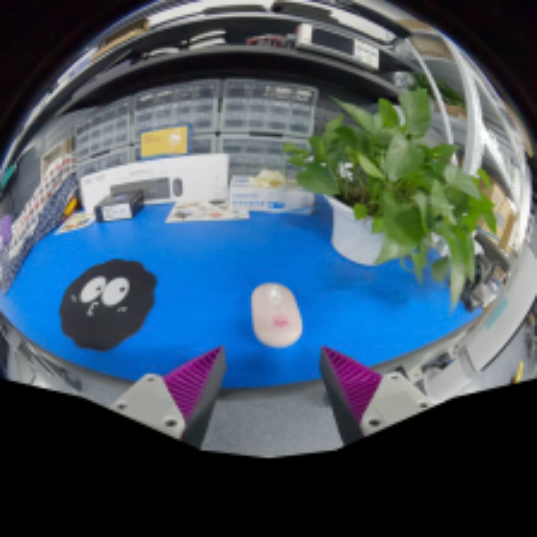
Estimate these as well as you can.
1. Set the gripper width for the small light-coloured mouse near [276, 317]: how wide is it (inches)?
2.1 inches
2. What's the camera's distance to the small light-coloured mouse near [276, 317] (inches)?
9.3 inches
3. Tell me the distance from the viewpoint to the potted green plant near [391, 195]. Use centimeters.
20.5 centimeters
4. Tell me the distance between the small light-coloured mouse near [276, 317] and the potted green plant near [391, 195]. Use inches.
7.8 inches
